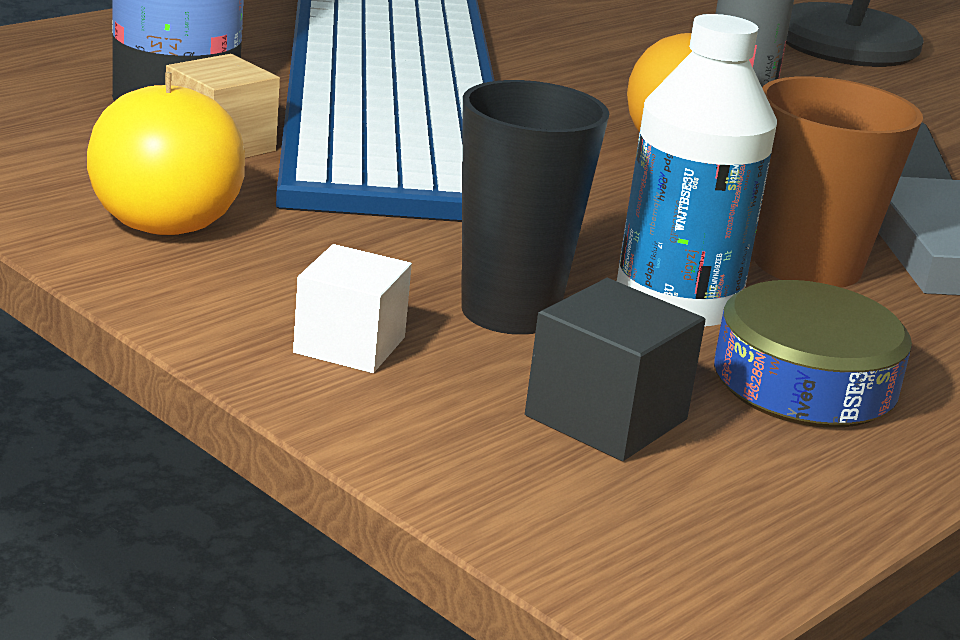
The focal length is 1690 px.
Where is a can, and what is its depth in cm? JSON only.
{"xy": [812, 353], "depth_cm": 73.0}
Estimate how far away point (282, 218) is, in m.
0.885
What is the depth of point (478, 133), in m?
0.751
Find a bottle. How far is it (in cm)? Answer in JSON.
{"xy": [700, 173], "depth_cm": 78.5}
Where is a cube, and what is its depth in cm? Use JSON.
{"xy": [351, 308], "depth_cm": 73.5}
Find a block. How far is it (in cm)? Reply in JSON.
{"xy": [613, 367], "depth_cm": 68.7}
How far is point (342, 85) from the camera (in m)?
1.029
